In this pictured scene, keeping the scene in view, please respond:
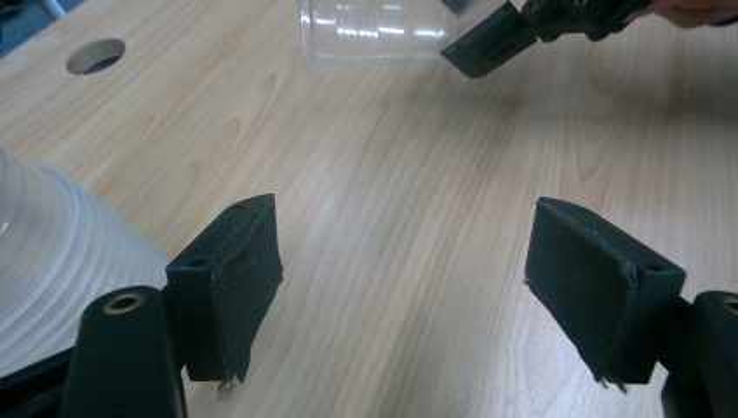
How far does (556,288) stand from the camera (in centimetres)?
9.0

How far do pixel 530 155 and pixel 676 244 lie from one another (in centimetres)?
8.4

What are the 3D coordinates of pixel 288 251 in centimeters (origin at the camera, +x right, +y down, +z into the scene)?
(-4.2, 2.3, 20.2)

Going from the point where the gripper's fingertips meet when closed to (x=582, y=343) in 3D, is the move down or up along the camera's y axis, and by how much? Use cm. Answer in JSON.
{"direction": "down", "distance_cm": 2.3}

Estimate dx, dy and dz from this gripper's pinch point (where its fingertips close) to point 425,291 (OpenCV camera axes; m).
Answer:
(0.018, 0.034, 0.071)

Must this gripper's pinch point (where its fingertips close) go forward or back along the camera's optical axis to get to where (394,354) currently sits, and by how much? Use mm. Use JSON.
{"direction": "forward", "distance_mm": 56}

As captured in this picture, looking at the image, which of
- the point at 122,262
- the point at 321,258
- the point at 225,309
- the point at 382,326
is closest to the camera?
the point at 225,309

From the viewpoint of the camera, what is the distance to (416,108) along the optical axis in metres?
0.252

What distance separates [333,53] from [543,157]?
0.441 feet

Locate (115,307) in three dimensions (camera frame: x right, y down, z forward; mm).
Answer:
(-44, 17, 66)

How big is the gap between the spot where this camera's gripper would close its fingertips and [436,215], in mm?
98

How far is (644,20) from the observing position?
284 mm

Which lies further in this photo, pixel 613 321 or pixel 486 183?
pixel 486 183

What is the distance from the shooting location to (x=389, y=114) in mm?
252

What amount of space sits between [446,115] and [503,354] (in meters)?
0.149

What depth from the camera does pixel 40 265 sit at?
0.101m

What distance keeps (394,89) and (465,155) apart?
0.075 metres

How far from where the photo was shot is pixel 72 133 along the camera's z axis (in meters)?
0.270

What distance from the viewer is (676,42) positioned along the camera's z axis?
0.266 metres

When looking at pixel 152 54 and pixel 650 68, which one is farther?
pixel 152 54

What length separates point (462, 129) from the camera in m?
0.238

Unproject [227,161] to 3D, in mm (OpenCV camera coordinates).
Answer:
(-90, -30, 241)

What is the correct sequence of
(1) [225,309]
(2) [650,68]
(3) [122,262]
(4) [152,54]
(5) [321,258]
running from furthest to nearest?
(4) [152,54]
(2) [650,68]
(5) [321,258]
(3) [122,262]
(1) [225,309]

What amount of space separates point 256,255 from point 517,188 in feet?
0.548

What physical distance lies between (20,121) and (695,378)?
0.397 metres

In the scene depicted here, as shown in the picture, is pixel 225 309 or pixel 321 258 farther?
pixel 321 258

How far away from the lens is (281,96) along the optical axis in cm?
27.1
